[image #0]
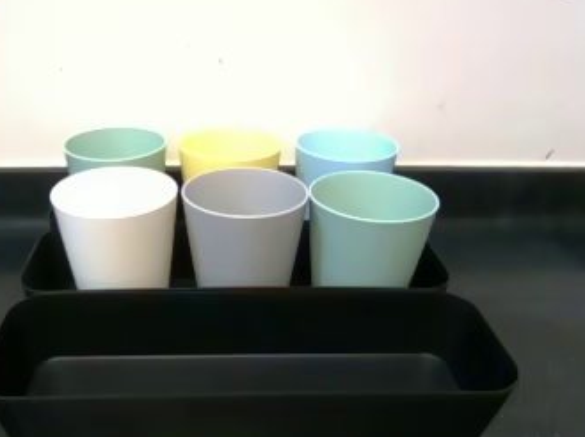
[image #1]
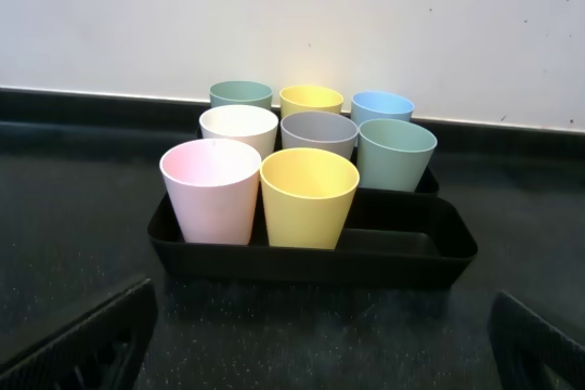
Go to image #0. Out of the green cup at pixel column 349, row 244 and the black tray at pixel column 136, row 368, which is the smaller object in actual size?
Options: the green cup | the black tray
the green cup
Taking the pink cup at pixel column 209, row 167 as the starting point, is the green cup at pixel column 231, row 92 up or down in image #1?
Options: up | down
up
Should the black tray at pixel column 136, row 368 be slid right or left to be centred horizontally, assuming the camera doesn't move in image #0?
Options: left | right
right
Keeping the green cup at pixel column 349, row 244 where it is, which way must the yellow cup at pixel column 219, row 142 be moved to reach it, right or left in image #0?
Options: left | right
right
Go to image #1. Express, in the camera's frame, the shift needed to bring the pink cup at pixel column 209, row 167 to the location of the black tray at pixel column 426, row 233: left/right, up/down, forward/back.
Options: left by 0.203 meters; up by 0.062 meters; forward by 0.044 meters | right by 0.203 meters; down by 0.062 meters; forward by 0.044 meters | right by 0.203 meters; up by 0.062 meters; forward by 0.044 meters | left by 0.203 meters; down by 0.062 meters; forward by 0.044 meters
right by 0.203 meters; down by 0.062 meters; forward by 0.044 meters
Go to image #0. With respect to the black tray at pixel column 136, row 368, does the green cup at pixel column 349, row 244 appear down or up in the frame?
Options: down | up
up
